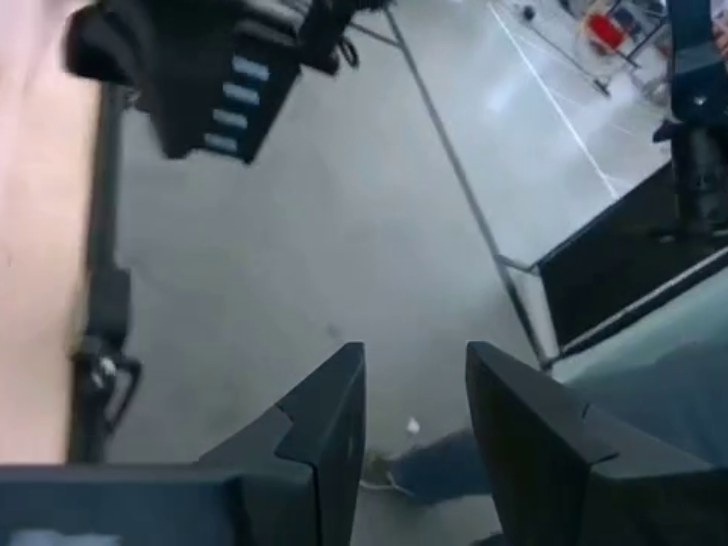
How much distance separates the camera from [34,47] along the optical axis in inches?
17.26

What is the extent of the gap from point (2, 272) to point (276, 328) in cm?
115.9

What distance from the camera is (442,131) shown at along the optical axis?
2871 mm

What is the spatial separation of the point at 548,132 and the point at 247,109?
366.3 cm

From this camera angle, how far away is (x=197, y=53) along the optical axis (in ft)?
0.758

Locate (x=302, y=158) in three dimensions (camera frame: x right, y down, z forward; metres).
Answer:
(-0.250, -0.467, 2.015)

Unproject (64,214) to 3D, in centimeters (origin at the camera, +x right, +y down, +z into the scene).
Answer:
(-22.0, -4.3, 36.2)

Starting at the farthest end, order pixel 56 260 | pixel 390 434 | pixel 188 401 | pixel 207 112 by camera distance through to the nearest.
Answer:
pixel 390 434
pixel 188 401
pixel 56 260
pixel 207 112

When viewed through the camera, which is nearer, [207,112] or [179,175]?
[207,112]

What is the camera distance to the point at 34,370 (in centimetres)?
29.3

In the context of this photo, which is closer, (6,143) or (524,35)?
(6,143)

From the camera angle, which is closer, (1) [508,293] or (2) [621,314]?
(2) [621,314]

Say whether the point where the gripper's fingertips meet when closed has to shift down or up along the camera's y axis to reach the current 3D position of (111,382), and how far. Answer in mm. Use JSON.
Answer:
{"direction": "down", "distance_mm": 45}

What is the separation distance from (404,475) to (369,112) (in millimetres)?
1838

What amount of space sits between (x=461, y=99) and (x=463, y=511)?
2.690m

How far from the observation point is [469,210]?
2.498 metres

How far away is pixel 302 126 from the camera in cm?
214.8

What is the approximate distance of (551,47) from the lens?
17.008 ft

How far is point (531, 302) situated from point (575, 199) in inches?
56.32

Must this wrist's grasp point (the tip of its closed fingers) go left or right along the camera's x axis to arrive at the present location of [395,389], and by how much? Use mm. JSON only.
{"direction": "right", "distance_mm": 87}

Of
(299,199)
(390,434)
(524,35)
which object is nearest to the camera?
(390,434)

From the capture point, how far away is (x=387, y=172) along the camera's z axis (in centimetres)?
229.7

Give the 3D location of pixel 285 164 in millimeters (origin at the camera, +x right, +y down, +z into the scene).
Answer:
(-305, -424, 1934)

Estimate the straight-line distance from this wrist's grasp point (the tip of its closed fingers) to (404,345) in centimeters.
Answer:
160.7

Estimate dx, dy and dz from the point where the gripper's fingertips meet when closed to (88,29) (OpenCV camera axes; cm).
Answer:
(-15.1, -14.3, 14.0)

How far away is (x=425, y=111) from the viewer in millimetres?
2899

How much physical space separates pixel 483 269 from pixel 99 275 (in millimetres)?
2076
